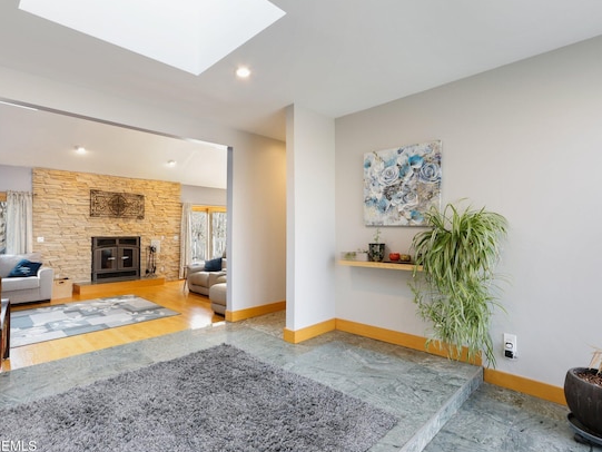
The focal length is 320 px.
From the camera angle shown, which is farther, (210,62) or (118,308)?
(118,308)

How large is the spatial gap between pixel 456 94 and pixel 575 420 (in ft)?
8.48

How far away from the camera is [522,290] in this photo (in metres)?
2.62

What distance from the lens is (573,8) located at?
2.06 metres

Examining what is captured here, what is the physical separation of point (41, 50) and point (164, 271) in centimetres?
622

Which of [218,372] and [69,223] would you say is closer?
[218,372]

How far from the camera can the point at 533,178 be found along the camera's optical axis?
8.50ft

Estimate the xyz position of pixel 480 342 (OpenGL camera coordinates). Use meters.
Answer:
(1.46, -0.96, -2.70)

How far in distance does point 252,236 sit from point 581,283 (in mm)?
3303

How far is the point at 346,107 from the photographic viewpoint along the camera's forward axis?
3.54 metres

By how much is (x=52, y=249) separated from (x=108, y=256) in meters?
1.04

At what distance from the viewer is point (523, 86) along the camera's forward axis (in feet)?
8.70

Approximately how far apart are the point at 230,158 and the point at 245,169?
0.80 feet

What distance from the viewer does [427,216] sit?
3061 mm

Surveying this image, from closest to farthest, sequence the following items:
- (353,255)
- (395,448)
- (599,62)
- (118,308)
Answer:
(395,448) → (599,62) → (353,255) → (118,308)

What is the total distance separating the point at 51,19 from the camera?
1969 millimetres

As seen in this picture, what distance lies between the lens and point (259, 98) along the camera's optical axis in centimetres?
322

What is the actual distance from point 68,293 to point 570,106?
24.6 ft

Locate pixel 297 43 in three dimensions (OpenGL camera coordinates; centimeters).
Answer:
(-3, 131, -231)

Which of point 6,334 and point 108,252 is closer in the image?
point 6,334

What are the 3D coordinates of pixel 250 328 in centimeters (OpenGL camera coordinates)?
(-61, -123, -375)

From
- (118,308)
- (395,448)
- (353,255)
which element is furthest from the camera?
(118,308)

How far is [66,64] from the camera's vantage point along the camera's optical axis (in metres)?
2.46
